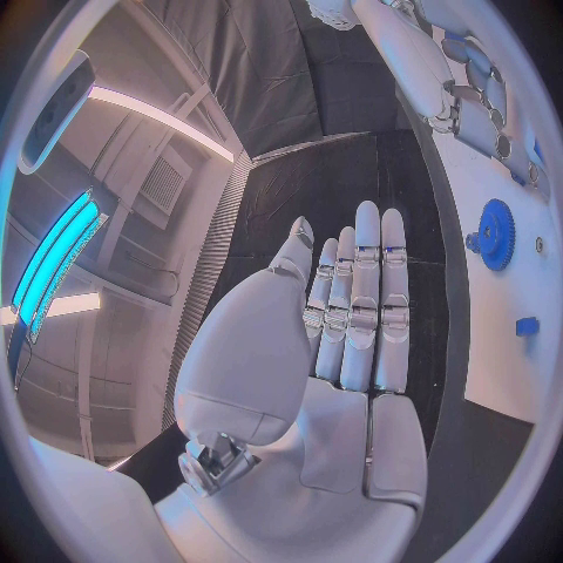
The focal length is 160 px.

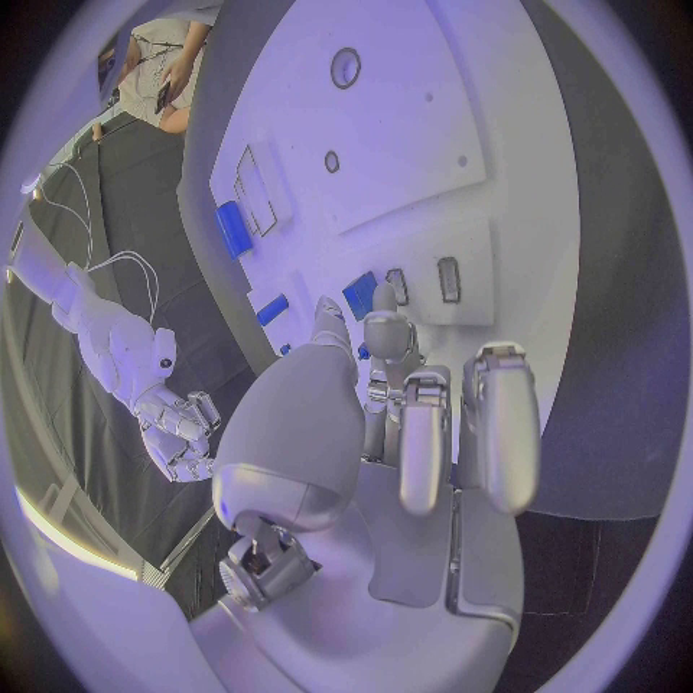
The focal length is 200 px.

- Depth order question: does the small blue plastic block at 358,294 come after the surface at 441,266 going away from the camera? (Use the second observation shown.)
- Yes.
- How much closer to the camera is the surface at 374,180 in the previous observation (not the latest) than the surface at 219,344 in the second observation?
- 19.3 cm.
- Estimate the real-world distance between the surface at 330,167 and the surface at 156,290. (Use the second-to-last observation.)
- Roughly 210.4 cm.
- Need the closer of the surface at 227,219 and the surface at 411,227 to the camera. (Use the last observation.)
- The surface at 411,227.
